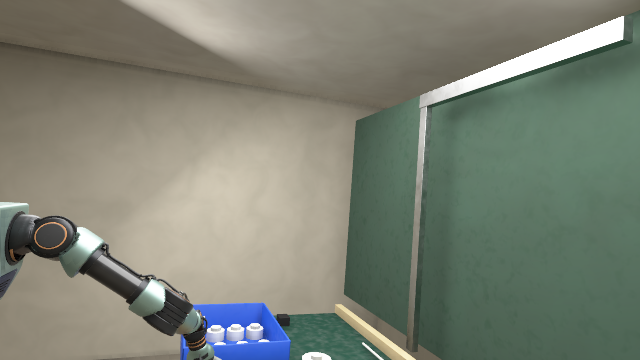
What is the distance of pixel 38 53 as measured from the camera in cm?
313.8

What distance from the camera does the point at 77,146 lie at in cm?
322.4

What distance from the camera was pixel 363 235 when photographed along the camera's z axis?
3.10m

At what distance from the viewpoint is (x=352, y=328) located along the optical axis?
95.50 inches

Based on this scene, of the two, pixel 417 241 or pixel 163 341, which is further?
pixel 163 341

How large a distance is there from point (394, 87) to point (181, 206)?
2313 mm

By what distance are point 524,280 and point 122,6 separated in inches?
106.08

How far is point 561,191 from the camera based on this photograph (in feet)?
4.95

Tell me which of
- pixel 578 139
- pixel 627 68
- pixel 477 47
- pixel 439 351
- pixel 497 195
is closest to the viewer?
pixel 627 68

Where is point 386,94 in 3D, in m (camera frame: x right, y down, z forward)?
(0.672, -0.865, 3.732)

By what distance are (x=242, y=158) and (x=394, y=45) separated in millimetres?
1879

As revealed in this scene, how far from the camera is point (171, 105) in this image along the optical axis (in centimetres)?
349.5

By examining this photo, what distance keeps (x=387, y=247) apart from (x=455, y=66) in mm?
1489

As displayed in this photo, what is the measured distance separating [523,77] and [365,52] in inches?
53.02

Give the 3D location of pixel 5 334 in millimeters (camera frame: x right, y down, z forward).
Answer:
(-2575, 1265, 3022)

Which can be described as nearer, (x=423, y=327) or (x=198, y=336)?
(x=198, y=336)

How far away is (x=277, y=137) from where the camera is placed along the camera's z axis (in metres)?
3.84

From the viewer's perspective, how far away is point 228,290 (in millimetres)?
3642

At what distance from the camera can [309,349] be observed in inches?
80.35

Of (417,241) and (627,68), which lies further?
(417,241)

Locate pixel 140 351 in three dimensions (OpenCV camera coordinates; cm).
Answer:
(-163.5, 156.2, 336.2)

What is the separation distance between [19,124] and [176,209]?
4.693ft

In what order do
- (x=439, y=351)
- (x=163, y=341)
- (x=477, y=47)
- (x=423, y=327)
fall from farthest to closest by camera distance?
1. (x=163, y=341)
2. (x=477, y=47)
3. (x=423, y=327)
4. (x=439, y=351)
